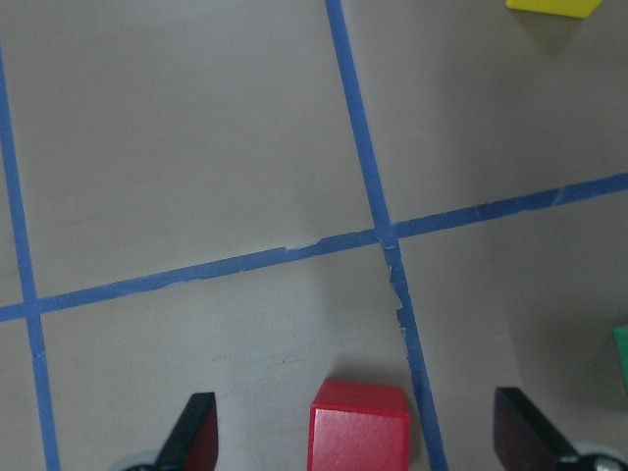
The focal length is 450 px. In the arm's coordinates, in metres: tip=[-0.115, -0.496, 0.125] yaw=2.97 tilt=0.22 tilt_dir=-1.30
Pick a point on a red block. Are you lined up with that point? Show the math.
Red block: pixel (358, 421)
Going straight down, the gripper lands at: (357, 348)
Offset right in the picture: about 0.001 m
Offset up in the picture: about -0.027 m
Picture right, in the arm's axes = (cos(yaw), sin(yaw)) = (cos(2.97), sin(2.97)) = (-0.985, 0.171)
Picture up, in the arm's axes = (-sin(yaw), cos(yaw)) = (-0.171, -0.985)
Move = offset right * picture right + offset up * picture up = 0.001 * (-0.985, 0.171) + (-0.027) * (-0.171, -0.985) = (0.004, 0.027) m
Target = tip + move = (-0.115, -0.496) + (0.004, 0.027) = (-0.111, -0.469) m
Distance to move = sqrt(0.004^2 + 0.027^2) = 0.027 m
Lined up (within 0.02 m)? 0.027 >= 0.02, so no
